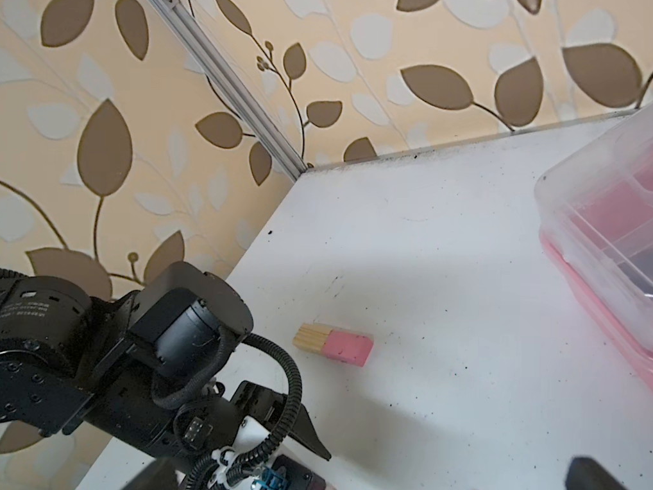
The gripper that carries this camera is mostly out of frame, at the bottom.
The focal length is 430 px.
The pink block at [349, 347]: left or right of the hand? Should be left.
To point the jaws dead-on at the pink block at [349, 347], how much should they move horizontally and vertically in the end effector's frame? The gripper should go 0.022m left and 0.236m down.
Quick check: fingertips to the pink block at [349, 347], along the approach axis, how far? It's 0.331m.
